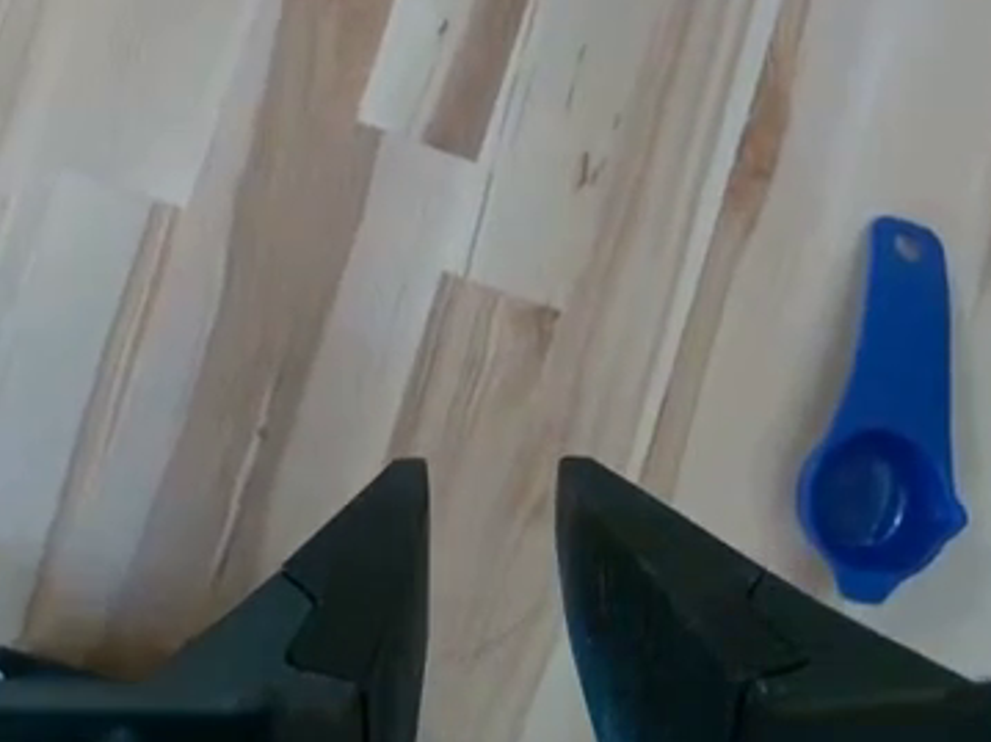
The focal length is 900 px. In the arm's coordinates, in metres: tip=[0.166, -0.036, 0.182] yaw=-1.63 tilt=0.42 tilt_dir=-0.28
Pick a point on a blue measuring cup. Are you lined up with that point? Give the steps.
Blue measuring cup: pixel (876, 503)
Going straight down, the gripper lands at: (395, 438)
Offset right in the picture: about 0.169 m
Offset up in the picture: about -0.023 m
Picture right, in the arm's axes = (cos(yaw), sin(yaw)) = (cos(-1.63), sin(-1.63)) = (-0.059, -0.998)
Picture up, in the arm's axes = (-sin(yaw), cos(yaw)) = (0.998, -0.059)
Move = offset right * picture right + offset up * picture up = 0.169 * (-0.059, -0.998) + (-0.023) * (0.998, -0.059) = (-0.033, -0.167) m
Goal = tip + move = (0.166, -0.036) + (-0.033, -0.167) = (0.133, -0.203) m
Distance to move = sqrt((-0.033)^2 + (-0.167)^2) = 0.170 m
Lined up (within 0.02 m)? 0.170 >= 0.02, so no
